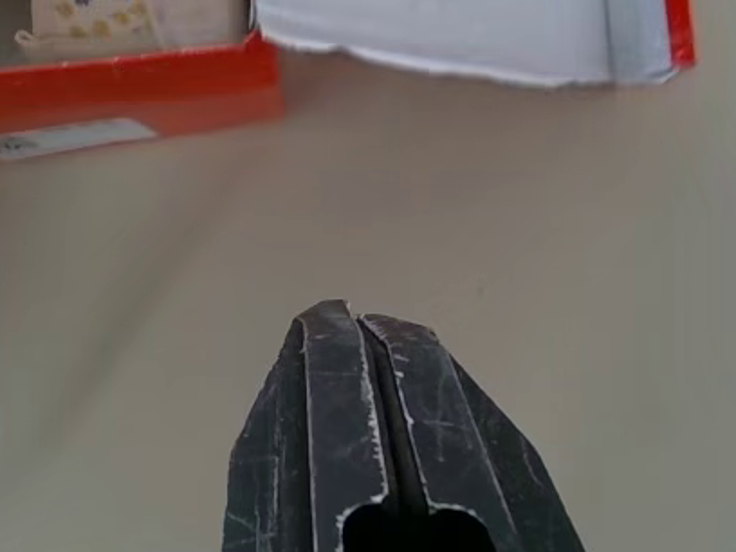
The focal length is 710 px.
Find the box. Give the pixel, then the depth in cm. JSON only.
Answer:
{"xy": [9, 116], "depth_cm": 15.3}

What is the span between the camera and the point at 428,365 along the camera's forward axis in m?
0.075

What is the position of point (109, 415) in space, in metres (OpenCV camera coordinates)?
(-0.074, 0.040, 0.198)

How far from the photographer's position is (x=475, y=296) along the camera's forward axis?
0.203m

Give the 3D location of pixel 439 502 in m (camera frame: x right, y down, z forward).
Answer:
(0.006, 0.019, 0.060)

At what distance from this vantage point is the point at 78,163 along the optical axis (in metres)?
0.195

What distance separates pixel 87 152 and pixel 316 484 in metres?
0.162

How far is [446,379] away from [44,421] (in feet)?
0.532

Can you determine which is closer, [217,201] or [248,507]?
[248,507]

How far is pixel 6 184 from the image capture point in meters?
0.193

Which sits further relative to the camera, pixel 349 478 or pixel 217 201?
pixel 217 201

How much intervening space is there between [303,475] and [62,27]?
0.133 metres

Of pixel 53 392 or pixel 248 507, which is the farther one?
pixel 53 392

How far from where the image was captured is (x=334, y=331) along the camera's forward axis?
0.078 m

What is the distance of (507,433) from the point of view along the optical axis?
0.069 m

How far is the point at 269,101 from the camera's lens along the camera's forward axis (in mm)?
177

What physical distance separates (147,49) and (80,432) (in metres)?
0.109

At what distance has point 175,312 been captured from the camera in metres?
0.198
